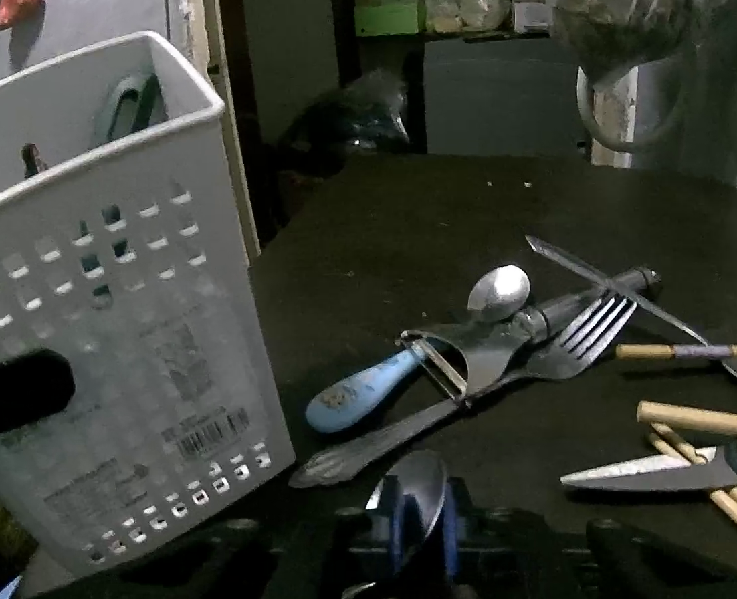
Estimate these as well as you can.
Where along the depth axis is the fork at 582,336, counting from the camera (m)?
about 0.236 m
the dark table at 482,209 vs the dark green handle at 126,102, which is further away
the dark table
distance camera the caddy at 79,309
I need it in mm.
about 121 mm
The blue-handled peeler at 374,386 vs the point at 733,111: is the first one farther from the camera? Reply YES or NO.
NO
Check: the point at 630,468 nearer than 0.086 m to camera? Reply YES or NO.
NO
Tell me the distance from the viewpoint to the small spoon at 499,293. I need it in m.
about 0.269 m
